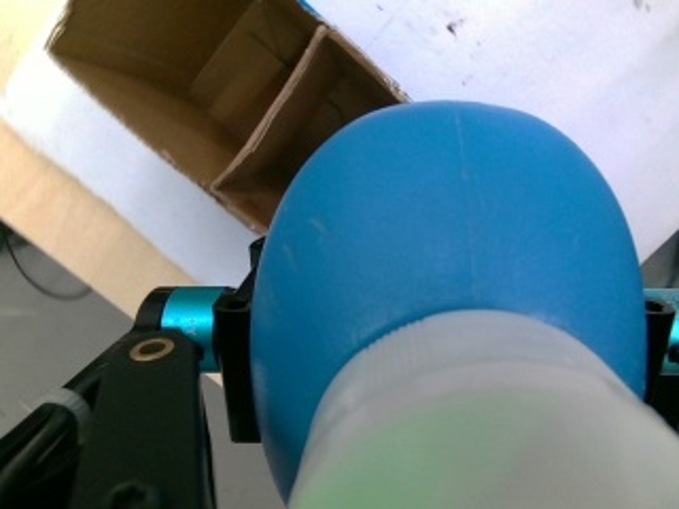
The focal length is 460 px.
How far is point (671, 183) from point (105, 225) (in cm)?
49.6

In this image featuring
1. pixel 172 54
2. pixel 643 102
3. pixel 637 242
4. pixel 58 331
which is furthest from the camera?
pixel 58 331

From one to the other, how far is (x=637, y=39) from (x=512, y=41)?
10.0 cm

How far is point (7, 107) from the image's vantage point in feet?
1.349

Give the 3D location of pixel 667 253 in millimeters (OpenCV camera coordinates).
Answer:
(380, -1, 498)

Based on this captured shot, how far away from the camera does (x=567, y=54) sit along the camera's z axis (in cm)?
35.2

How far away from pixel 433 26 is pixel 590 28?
124mm

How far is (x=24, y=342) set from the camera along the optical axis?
1173 millimetres

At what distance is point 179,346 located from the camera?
0.280 feet

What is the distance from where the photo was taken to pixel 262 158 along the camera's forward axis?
0.280 metres

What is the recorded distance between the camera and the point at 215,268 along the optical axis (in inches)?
16.71

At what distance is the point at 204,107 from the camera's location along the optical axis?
1.265ft

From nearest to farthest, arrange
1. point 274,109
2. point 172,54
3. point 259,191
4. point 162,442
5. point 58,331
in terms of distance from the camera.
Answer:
1. point 162,442
2. point 274,109
3. point 259,191
4. point 172,54
5. point 58,331

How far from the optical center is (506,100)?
1.199ft

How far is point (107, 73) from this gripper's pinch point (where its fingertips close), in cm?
24.3

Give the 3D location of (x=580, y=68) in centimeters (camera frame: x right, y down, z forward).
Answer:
(19.4, -15.0, 35.3)

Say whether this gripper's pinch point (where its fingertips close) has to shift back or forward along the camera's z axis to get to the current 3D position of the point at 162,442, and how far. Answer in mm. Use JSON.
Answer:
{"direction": "back", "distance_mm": 47}

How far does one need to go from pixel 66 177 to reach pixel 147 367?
0.408m

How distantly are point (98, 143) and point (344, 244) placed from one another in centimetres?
39.8

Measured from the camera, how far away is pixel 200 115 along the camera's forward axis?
355mm

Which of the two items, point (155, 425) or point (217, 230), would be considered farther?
point (217, 230)

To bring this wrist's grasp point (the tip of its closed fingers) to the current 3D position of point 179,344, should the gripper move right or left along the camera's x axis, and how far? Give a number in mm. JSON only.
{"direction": "left", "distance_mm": 49}

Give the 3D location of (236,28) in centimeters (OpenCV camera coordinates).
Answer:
(-8.1, -17.9, 37.2)

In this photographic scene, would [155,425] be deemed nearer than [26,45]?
Yes

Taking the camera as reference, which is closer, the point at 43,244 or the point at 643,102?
the point at 643,102

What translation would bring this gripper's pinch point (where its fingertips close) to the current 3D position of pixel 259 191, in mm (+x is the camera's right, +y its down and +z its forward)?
(-69, -46, 180)

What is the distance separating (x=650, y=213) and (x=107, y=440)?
0.434 m
